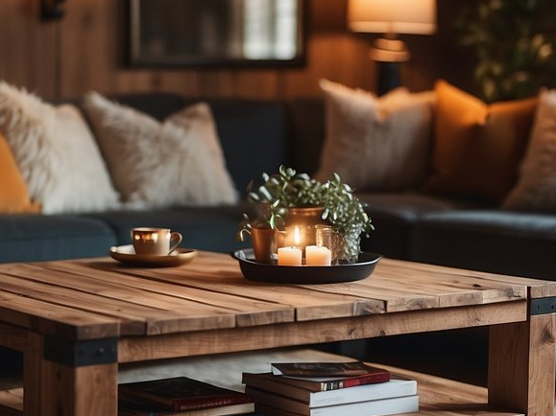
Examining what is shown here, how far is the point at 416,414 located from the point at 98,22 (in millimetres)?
2977

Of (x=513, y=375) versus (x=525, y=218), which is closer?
(x=513, y=375)

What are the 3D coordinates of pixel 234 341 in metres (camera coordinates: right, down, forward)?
(-0.08, 0.26, 2.64)

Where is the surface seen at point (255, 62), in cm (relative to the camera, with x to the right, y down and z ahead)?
(-9, -63, 595)

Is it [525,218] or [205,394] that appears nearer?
[205,394]

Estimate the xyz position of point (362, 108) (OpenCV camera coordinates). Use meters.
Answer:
(0.32, -0.38, 5.25)

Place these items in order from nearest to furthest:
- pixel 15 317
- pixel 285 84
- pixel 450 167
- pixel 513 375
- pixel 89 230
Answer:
pixel 15 317 → pixel 513 375 → pixel 89 230 → pixel 450 167 → pixel 285 84

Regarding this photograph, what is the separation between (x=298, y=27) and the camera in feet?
19.9

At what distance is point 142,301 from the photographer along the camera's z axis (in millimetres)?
2711

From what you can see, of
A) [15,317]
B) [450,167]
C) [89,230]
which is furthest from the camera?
[450,167]

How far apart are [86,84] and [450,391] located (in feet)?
8.95

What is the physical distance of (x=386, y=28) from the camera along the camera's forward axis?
5.82 metres

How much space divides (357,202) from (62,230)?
1421 mm

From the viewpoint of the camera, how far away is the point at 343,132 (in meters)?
5.24

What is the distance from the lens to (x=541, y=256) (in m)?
4.13

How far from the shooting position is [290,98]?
574 centimetres

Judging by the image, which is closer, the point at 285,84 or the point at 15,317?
the point at 15,317

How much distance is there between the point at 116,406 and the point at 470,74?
14.5 ft

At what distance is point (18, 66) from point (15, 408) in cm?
257

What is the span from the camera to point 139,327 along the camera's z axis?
2.48m

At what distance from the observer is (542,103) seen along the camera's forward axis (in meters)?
4.89

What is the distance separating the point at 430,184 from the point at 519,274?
40.8 inches

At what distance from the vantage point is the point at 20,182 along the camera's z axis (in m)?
4.49
